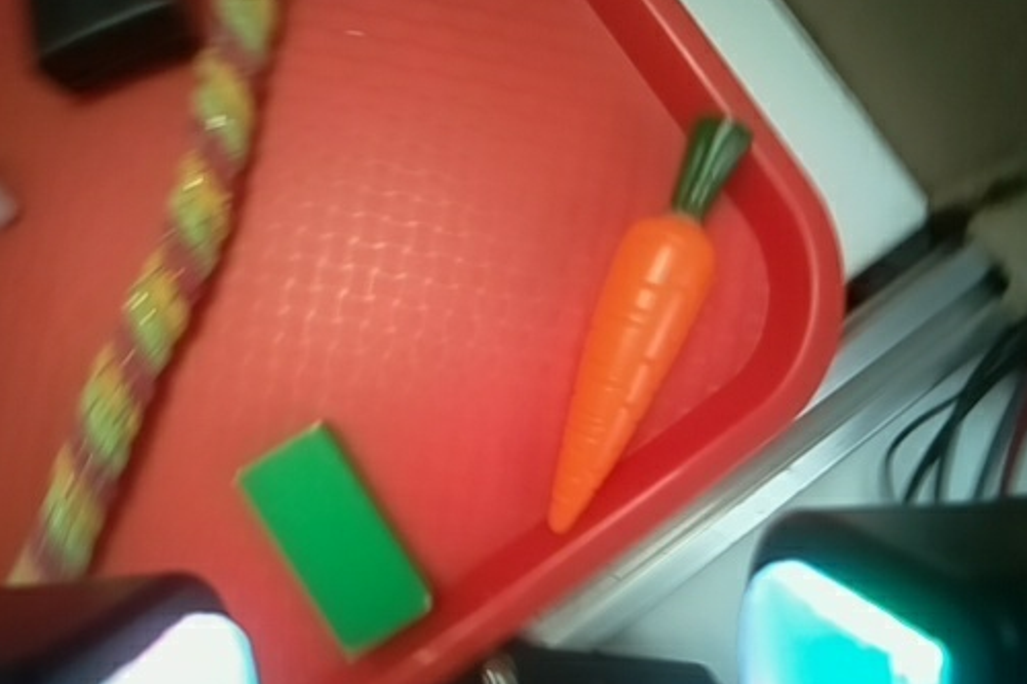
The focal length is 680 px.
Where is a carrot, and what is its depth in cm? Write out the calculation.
Position in the image: (635, 352)
Edges: (562, 530), (722, 116)
Size in pixels = sqrt((722 - 562)^2 + (530 - 116)^2) = 444 px
Real size ≈ 13.0 cm
Distance from the camera = focal length * real size / size in pixels = 680 * 13.0 / 444 = 19.9 cm
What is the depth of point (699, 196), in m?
0.199
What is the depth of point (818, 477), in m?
0.212
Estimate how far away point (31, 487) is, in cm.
19.9
